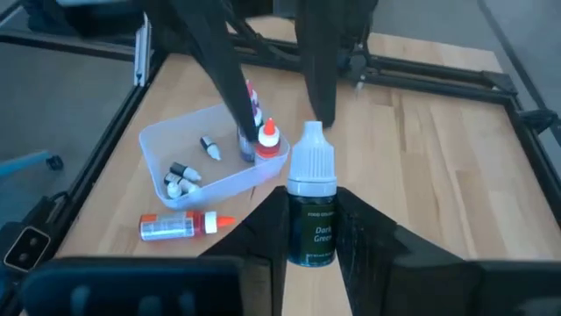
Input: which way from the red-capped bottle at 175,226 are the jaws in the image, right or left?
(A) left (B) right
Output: B
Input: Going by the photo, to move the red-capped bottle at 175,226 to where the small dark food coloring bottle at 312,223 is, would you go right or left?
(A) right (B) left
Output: A
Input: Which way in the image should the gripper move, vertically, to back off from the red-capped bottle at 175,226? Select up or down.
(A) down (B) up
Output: B
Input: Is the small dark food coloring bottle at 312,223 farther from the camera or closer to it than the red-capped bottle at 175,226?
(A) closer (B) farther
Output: A
